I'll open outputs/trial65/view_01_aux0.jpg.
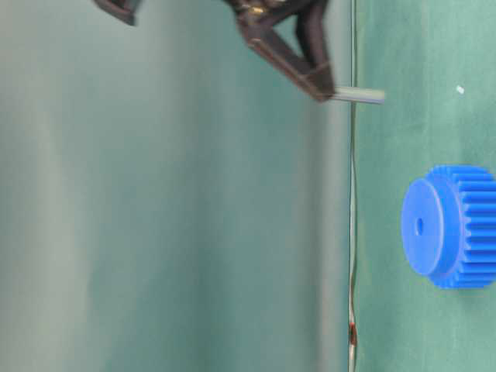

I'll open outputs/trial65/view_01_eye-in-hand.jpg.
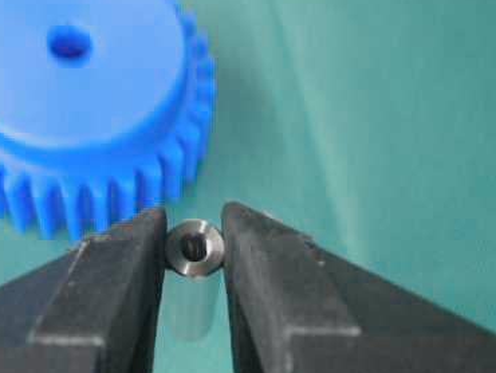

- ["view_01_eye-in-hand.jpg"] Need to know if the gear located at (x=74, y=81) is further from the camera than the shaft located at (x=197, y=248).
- yes
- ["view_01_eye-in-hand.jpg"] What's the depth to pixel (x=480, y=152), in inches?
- about 11.8 inches
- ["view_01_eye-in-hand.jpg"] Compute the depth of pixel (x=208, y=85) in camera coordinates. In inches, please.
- about 9.5 inches
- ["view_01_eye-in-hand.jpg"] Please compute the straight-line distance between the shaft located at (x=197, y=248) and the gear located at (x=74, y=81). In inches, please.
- about 3.1 inches
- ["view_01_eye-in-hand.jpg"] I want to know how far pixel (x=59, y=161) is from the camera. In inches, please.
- about 8.5 inches
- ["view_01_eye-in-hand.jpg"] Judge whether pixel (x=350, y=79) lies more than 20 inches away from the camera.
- no
